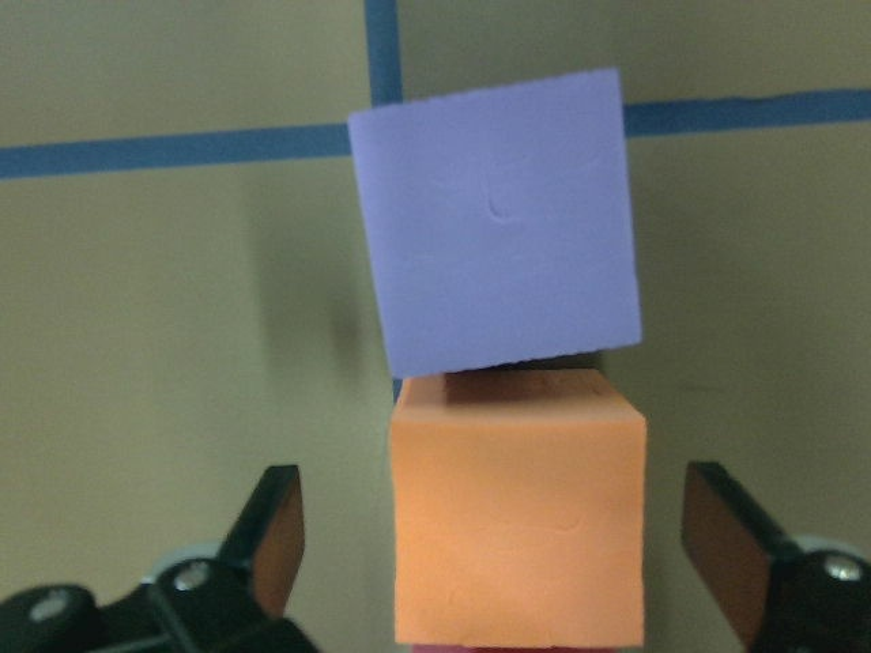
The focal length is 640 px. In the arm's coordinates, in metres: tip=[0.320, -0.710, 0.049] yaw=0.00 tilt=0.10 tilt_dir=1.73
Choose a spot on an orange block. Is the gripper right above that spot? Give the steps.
Orange block: at (519, 465)
Where the gripper would land: (492, 478)
Error right in the image ≈ 0.006 m
Error up in the image ≈ 0.007 m
Image right, in the arm's axes = (cos(yaw), sin(yaw)) = (cos(0.00), sin(0.00)) = (1.000, 0.000)
Image up, in the arm's axes = (-sin(yaw), cos(yaw)) = (0.000, 1.000)
Move = error right × image right + error up × image up = 0.006 × (1.000, 0.000) + 0.007 × (0.000, 1.000) = (0.006, 0.007) m
Target = tip + move = (0.320, -0.710) + (0.006, 0.007) = (0.326, -0.703) m
Length of the move = √(0.006² + 0.007²) = 0.009 m
Lined up (within 0.02 m)? 0.009 < 0.02, so yes
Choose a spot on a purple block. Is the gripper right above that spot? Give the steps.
Purple block: at (494, 189)
Where the gripper would land: (492, 478)
Error right in the image ≈ 0.001 m
Error up in the image ≈ 0.069 m
Image right, in the arm's axes = (cos(yaw), sin(yaw)) = (cos(0.00), sin(0.00)) = (1.000, 0.000)
Image up, in the arm's axes = (-sin(yaw), cos(yaw)) = (0.000, 1.000)
Move = error right × image right + error up × image up = 0.001 × (1.000, 0.000) + 0.069 × (0.000, 1.000) = (0.001, 0.069) m
Target = tip + move = (0.320, -0.710) + (0.001, 0.069) = (0.321, -0.641) m
Length of the move = √(0.001² + 0.069²) = 0.069 m
Lined up (within 0.02 m)? 0.069 ≥ 0.02, so no
